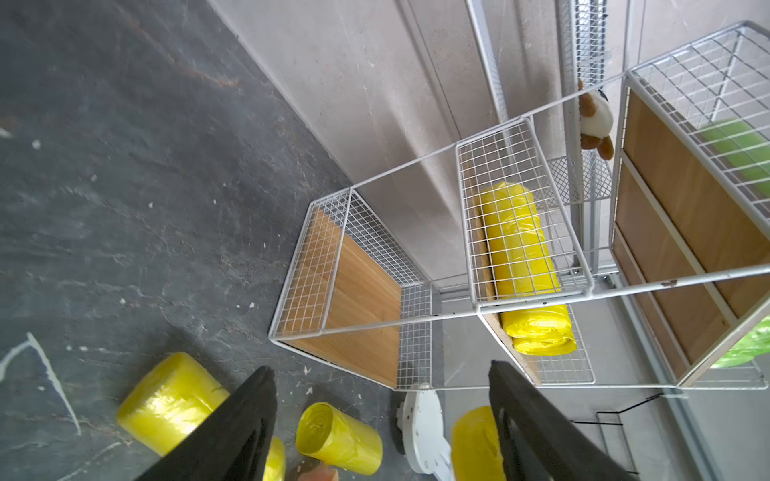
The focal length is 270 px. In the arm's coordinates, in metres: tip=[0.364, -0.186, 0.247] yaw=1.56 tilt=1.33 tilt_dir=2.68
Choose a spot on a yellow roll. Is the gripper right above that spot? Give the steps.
Yellow roll: at (335, 438)
Spot straight below the gripper: (102, 403)
Error right in the image ≈ 0.202 m
Error up in the image ≈ -0.023 m
Image right, in the arm's axes = (cos(yaw), sin(yaw)) = (cos(1.56), sin(1.56)) = (0.011, 1.000)
Image up, in the arm's axes = (-sin(yaw), cos(yaw)) = (-1.000, 0.011)
Move = error right × image right + error up × image up = 0.202 × (0.011, 1.000) + (-0.023) × (-1.000, 0.011) = (0.025, 0.202) m
Goal = tip + move = (0.364, -0.186) + (0.025, 0.202) = (0.389, 0.016) m
Distance to move = √(0.025² + 0.202²) = 0.204 m
Lined up (within 0.02 m)? 0.204 ≥ 0.02, so no
